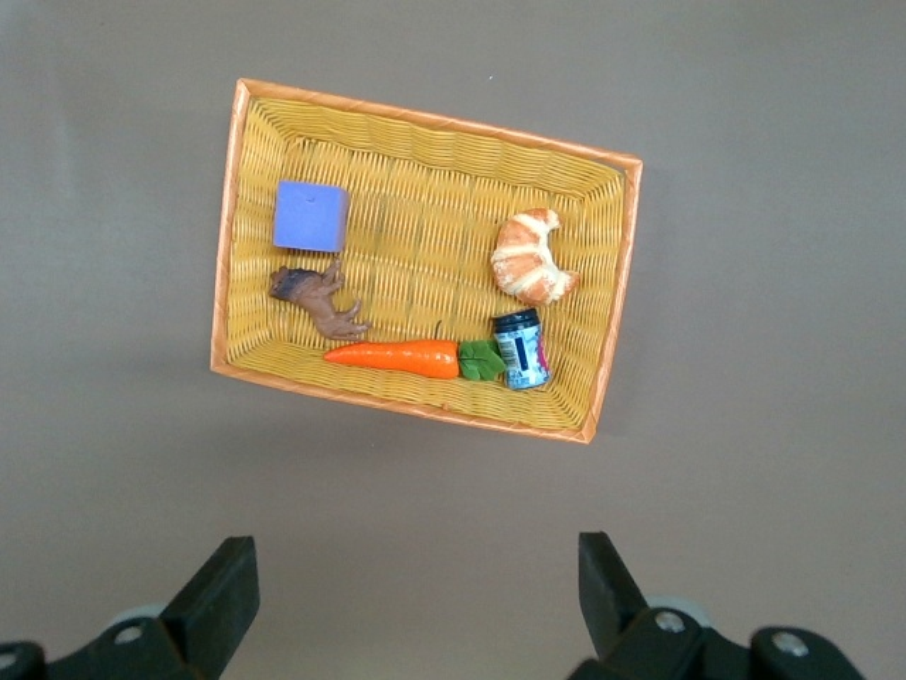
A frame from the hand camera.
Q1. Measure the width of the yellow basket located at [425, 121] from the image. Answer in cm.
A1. 38.9 cm.

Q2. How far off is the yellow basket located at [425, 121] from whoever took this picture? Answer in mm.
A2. 504 mm.

